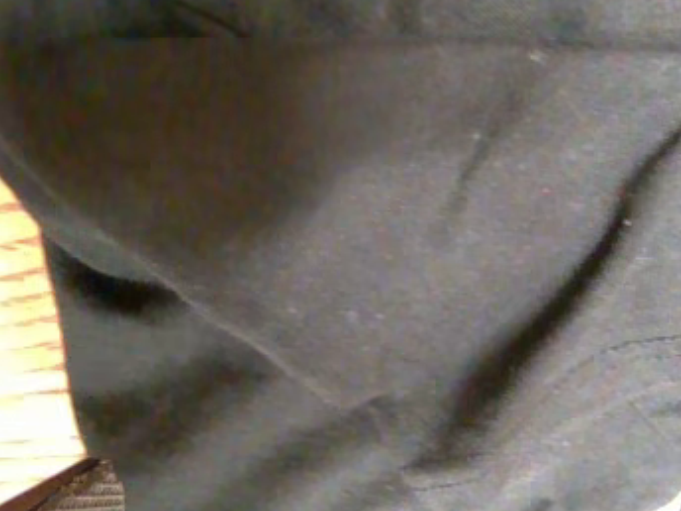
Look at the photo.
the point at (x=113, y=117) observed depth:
13.0 cm
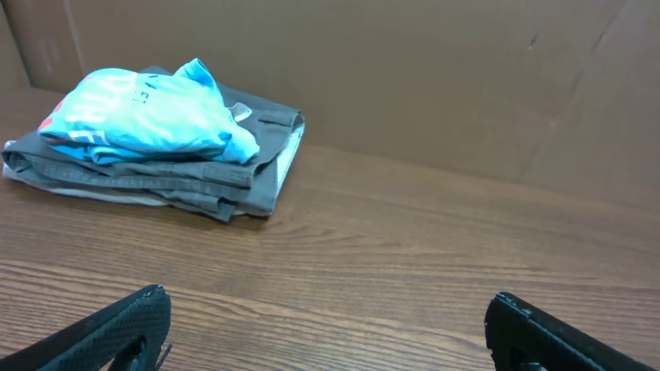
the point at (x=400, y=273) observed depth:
36.5 cm
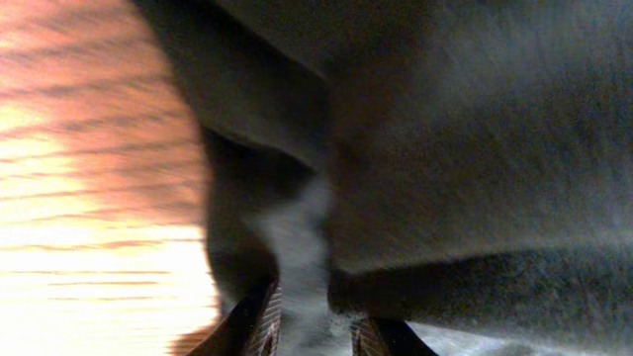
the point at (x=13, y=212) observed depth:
8.2 cm
